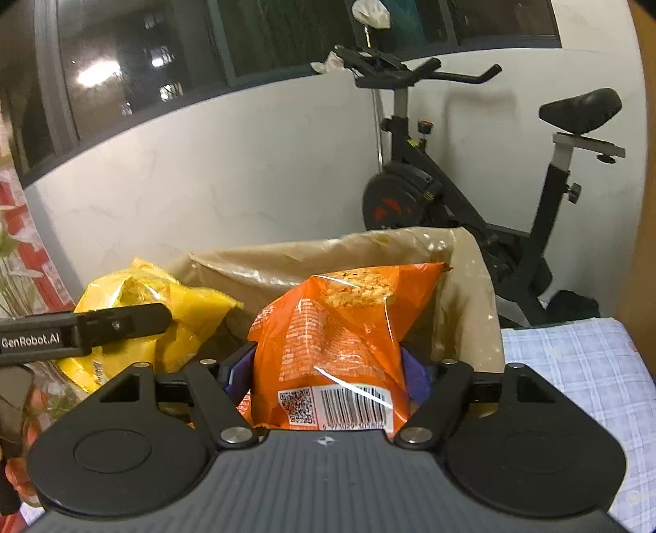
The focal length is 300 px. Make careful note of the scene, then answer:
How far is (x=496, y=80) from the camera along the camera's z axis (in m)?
0.80

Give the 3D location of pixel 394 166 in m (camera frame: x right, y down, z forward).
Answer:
(0.252, -0.418, 1.080)

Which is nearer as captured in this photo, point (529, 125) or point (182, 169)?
point (529, 125)

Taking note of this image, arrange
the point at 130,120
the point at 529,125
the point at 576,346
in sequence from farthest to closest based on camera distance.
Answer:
the point at 130,120
the point at 529,125
the point at 576,346

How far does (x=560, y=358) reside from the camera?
318mm

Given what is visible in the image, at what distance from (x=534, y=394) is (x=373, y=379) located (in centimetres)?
5.7

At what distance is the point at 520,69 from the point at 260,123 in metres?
0.99

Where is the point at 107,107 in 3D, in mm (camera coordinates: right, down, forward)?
(-917, -714, 897)

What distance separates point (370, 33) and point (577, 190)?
4.150 feet

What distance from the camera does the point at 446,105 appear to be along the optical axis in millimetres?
1059

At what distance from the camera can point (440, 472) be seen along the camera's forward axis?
0.05 meters

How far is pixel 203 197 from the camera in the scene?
105.9 centimetres

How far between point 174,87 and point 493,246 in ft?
4.46

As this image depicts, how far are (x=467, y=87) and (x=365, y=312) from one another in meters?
1.21

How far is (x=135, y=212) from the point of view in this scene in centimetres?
93.8

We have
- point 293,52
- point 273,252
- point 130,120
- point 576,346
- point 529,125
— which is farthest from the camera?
point 293,52

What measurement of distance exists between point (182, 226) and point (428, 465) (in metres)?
1.17

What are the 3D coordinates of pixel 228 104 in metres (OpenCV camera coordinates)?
(-0.369, -0.655, 0.991)

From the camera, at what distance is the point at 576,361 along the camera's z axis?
11.91 inches

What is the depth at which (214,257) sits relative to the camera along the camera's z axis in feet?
1.02

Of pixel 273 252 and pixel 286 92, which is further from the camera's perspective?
pixel 286 92

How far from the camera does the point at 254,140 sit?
1095 mm

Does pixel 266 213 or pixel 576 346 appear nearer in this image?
pixel 576 346
